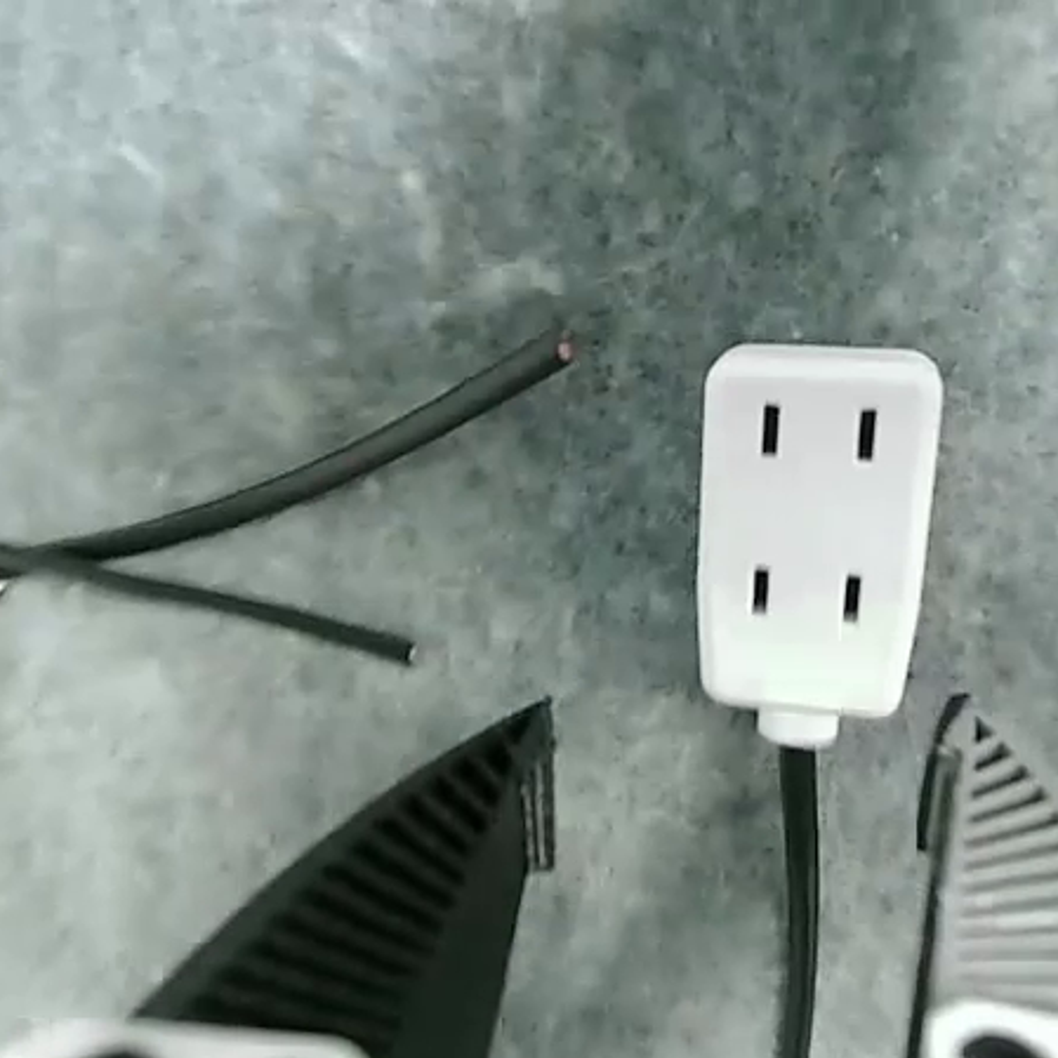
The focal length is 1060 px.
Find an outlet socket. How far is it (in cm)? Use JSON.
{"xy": [821, 561], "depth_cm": 13.8}
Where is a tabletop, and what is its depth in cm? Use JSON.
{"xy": [213, 213], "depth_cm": 16.7}
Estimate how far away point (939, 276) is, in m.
0.143
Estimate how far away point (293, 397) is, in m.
0.172
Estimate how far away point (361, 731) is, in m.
0.186
